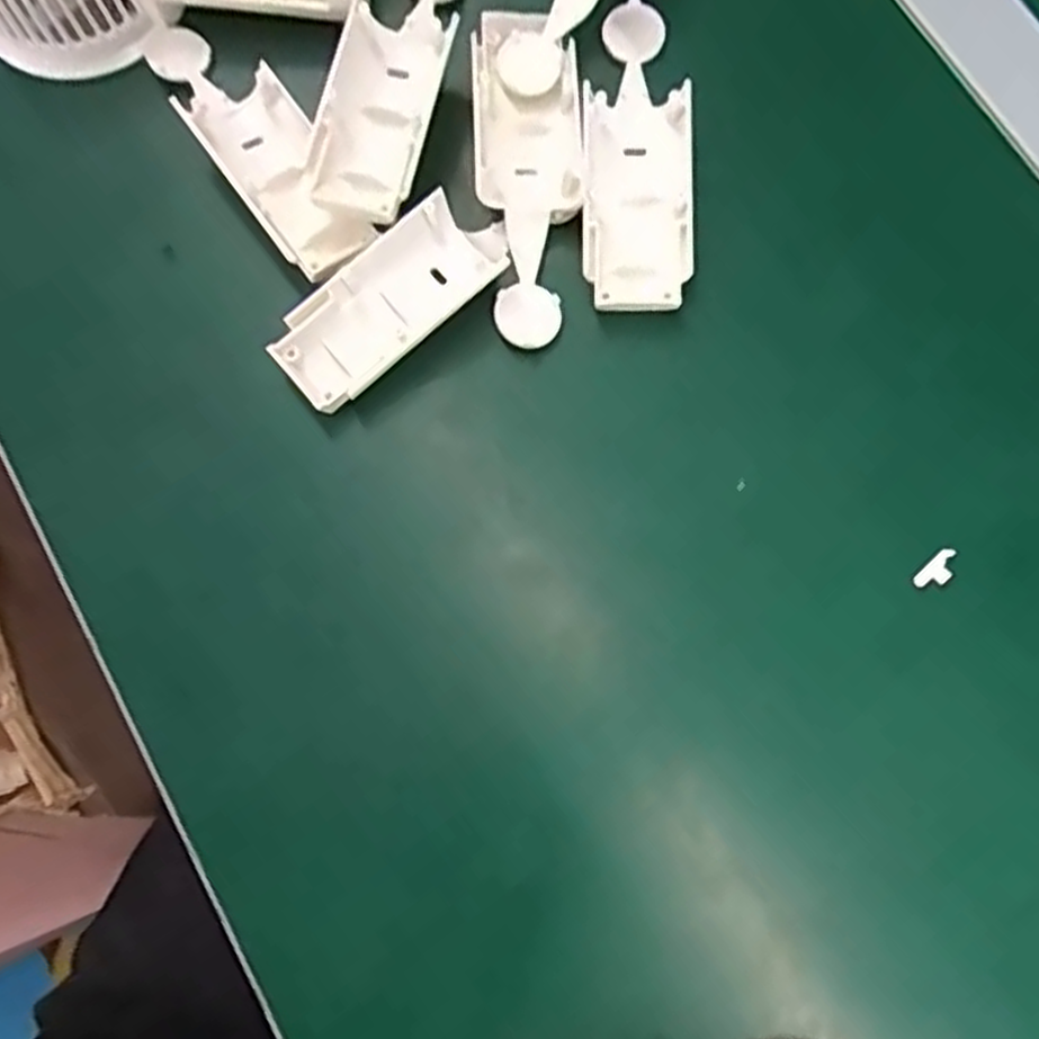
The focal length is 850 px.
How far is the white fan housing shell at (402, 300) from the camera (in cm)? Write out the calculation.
Endpoints: (301, 393), (501, 224)
Actual size ~ 9.5 cm
Size in the image = sqrt((501 - 301)**2 + (393 - 224)**2) = 262 px
Depth = focal length * actual size / size in the image = 850 * 9.5 / 262 = 30.8 cm
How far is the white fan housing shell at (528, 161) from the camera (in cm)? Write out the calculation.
Endpoints: (525, 15), (534, 351)
Actual size ~ 12.4 cm
Size in the image = sqrt((534 - 525)**2 + (351 - 15)**2) = 336 px
Depth = focal length * actual size / size in the image = 850 * 12.4 / 336 = 31.4 cm
